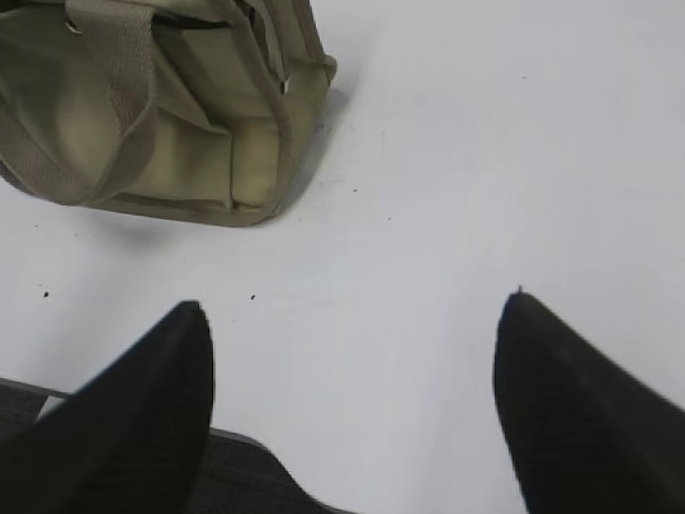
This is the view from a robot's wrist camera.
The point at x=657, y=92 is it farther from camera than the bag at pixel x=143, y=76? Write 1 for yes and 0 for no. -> 1
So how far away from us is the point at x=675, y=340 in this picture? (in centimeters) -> 34.0 centimeters
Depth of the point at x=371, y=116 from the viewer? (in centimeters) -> 46.3 centimeters
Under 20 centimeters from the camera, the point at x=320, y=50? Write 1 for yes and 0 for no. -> 0
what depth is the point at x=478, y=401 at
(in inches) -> 13.3 inches
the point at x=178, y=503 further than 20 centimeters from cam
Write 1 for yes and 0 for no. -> 0
